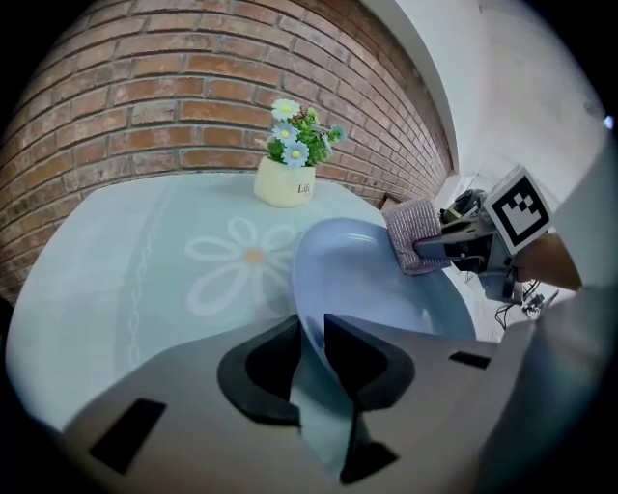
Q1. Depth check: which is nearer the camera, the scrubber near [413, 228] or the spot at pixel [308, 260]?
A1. The spot at pixel [308, 260].

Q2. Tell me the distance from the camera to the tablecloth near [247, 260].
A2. 14.9 cm.

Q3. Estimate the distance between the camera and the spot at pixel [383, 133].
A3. 53.4 cm.

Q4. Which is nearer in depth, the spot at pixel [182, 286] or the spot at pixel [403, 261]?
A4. The spot at pixel [182, 286].

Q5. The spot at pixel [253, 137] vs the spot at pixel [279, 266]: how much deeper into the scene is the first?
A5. 17.1 cm.

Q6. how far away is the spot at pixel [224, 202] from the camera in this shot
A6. 22.5 cm.

